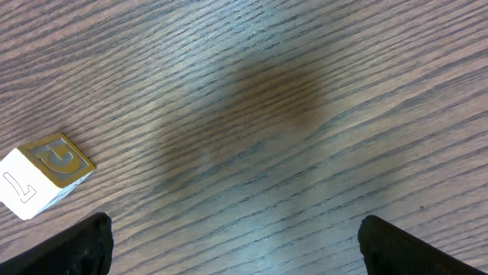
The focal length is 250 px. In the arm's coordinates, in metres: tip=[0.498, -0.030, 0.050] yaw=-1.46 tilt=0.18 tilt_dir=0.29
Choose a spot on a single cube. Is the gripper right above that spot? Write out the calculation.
Single cube: at (46, 175)
Where the gripper would land: (244, 173)
Gap right in the picture ≈ -0.099 m
Gap up in the picture ≈ 0.008 m
Picture right, in the arm's axes = (cos(yaw), sin(yaw)) = (cos(-1.46), sin(-1.46)) = (0.111, -0.994)
Picture up, in the arm's axes = (-sin(yaw), cos(yaw)) = (0.994, 0.111)
Move = gap right · picture right + gap up · picture up = -0.099 · (0.111, -0.994) + 0.008 · (0.994, 0.111) = (-0.003, 0.099) m
Target = tip + move = (0.498, -0.030) + (-0.003, 0.099) = (0.495, 0.069) m
Length of the move = √((-0.003)² + 0.099²) = 0.099 m
Lined up (within 0.02 m)? 0.099 ≥ 0.02, so no
